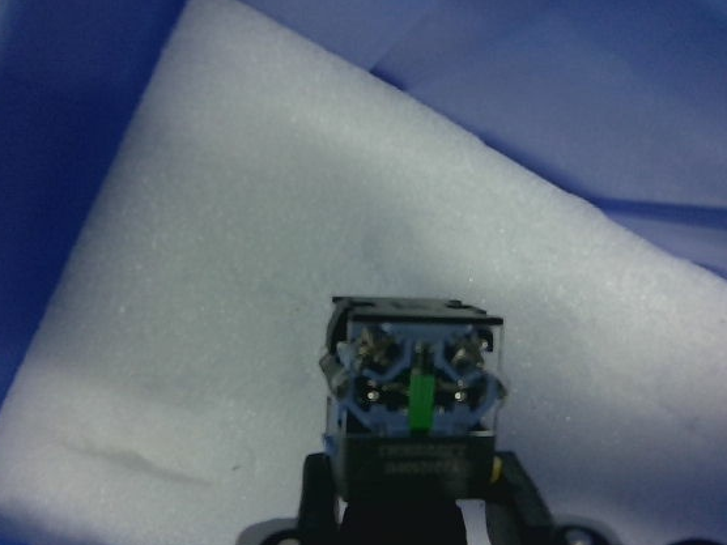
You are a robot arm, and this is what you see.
measured depth of the spot at pixel (317,373) (cm):
20
the spot at pixel (292,207) or the spot at pixel (685,455) nearer camera:
spot at pixel (292,207)
the spot at pixel (451,158) camera depth (cm):
19
range to the spot at pixel (539,272) (cm):
21
camera-to-spot at pixel (149,120) distance (cm):
18
the spot at pixel (141,86) camera range (cm):
18
